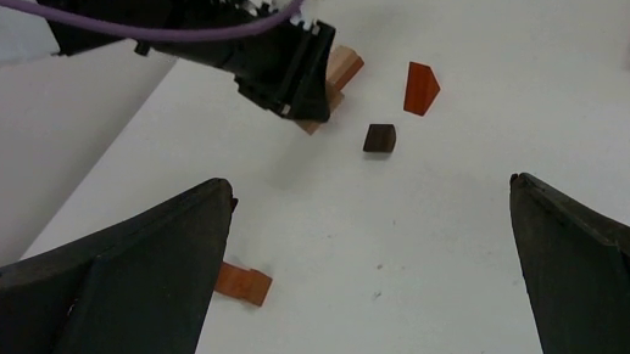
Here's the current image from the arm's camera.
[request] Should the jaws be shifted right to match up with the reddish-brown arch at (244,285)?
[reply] no
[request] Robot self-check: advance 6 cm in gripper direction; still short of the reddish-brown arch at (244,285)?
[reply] yes
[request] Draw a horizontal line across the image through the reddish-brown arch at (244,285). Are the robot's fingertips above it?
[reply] yes
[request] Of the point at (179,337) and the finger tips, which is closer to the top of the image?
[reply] the finger tips
